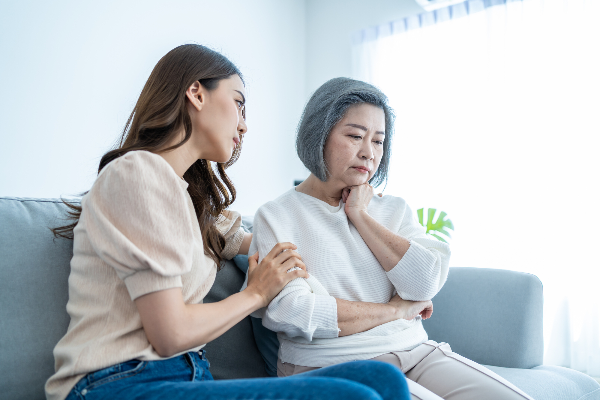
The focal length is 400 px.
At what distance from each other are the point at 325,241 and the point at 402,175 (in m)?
2.31

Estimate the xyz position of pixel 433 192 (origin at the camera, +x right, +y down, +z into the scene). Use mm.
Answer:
(1089, -59, 3219)

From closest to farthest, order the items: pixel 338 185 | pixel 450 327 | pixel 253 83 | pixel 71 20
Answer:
pixel 338 185 < pixel 450 327 < pixel 71 20 < pixel 253 83

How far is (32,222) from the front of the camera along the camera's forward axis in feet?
3.42

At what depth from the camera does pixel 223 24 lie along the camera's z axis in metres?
3.12

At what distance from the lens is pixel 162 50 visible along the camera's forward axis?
266cm

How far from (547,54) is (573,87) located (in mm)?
289

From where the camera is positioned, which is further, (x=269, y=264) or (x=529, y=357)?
(x=529, y=357)

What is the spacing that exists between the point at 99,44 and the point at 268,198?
1780 mm

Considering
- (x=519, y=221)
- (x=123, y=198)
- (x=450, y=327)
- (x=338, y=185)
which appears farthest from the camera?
(x=519, y=221)

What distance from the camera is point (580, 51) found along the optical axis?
105 inches

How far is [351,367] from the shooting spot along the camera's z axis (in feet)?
2.42

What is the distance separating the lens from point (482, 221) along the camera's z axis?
2.99 meters

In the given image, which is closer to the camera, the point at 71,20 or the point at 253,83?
the point at 71,20

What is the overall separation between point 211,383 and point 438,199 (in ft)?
9.33

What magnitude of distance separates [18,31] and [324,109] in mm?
1651

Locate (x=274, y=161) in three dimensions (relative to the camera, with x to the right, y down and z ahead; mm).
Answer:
(-232, -349, 3629)

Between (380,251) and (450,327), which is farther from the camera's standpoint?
(450,327)

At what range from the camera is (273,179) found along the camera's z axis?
362 cm

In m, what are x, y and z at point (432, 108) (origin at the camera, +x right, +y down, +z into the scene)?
(1.09, -0.75, 3.24)

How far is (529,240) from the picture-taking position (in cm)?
281

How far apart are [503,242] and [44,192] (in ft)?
9.70

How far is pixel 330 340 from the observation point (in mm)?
1077
